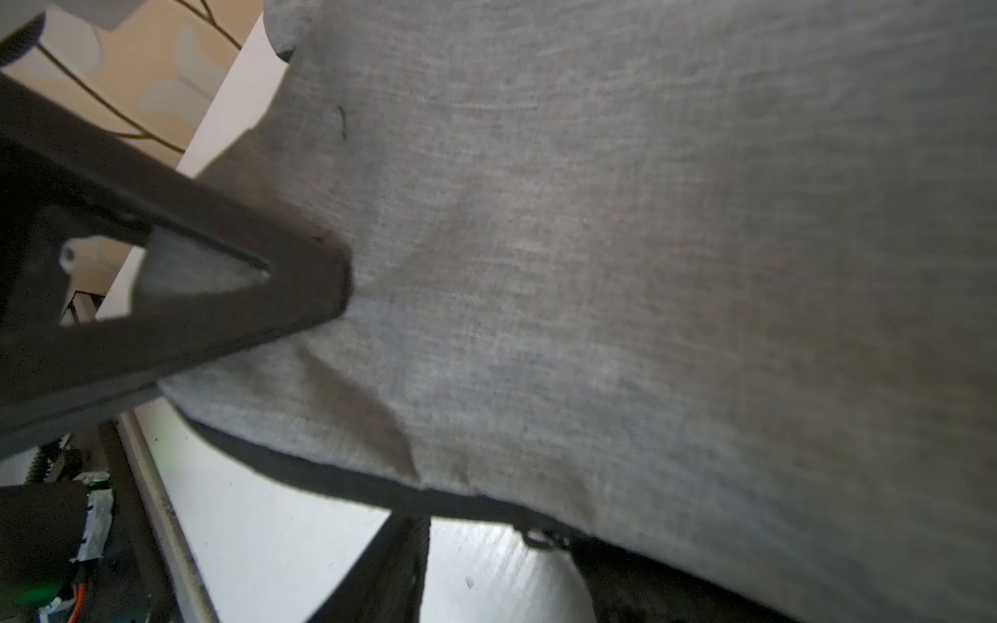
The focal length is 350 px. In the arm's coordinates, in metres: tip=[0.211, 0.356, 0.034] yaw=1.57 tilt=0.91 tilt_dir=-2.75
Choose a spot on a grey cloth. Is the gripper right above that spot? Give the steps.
Grey cloth: pixel (659, 211)
Going straight down, the gripper lands at: (501, 508)
Offset right in the picture ≈ 0.049 m
Offset up in the picture ≈ 0.057 m
Picture right, in the arm's axes = (cos(yaw), sin(yaw)) = (cos(1.57), sin(1.57)) = (0.001, 1.000)
Picture up, in the arm's axes = (-sin(yaw), cos(yaw)) = (-1.000, 0.001)
Move = offset right × picture right + offset up × picture up = 0.049 × (0.001, 1.000) + 0.057 × (-1.000, 0.001) = (-0.057, 0.049) m
Target = tip + move = (0.211, 0.356) + (-0.057, 0.049) = (0.154, 0.405) m
Distance to move = √((-0.057)² + 0.049²) = 0.075 m
Lined up (within 0.02 m)? 0.075 ≥ 0.02, so no
